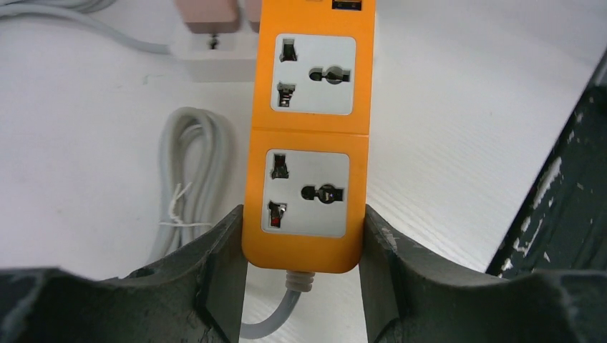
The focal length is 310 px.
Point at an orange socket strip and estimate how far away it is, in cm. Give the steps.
Pixel: (298, 130)
Edges: (251, 131), (368, 137)
Apparent size = √((368 − 251)² + (137 − 131)²) = 117 px
Real size ≈ 4.7 cm
Depth = focal length × real size / apparent size = 310 × 4.7 / 117 = 12.5 cm
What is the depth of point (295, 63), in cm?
12.8
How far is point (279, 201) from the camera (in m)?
0.123
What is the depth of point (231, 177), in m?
0.237
